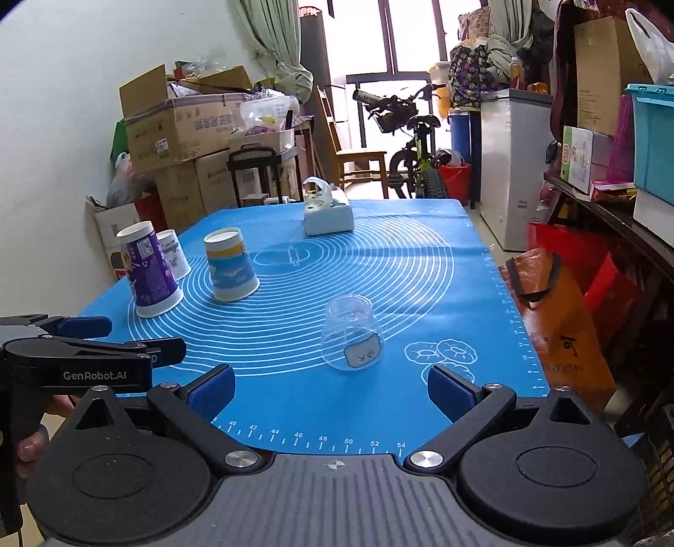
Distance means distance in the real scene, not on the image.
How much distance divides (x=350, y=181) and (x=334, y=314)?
2.650 meters

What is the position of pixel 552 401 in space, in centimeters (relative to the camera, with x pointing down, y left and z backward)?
(3.1, -6.4, -7.3)

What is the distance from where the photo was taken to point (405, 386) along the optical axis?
259mm

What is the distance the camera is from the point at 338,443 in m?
0.218

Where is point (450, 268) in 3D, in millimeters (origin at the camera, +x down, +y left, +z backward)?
(-40, -163, -431)

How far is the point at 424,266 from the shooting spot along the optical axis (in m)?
0.443

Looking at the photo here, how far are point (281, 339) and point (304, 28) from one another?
102.82 inches

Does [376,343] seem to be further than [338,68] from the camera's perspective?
No

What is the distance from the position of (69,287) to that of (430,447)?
5.186ft

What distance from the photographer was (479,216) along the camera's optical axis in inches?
75.73

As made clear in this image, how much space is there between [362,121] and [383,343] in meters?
3.196

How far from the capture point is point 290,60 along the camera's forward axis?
1595mm

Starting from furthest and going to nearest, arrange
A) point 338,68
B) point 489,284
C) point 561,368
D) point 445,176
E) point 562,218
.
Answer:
point 338,68
point 445,176
point 562,218
point 561,368
point 489,284

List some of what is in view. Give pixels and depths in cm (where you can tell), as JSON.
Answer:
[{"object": "small white cup", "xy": [174, 254], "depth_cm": 48.3}, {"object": "blue mat", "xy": [379, 274], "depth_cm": 43.7}, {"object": "orange bag", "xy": [556, 324], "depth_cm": 57.6}, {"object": "clear plastic cup", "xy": [352, 333]}]

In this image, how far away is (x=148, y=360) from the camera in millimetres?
148

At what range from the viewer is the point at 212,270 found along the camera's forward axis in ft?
1.316

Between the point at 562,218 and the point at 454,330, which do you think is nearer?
the point at 454,330

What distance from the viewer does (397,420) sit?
0.229 meters
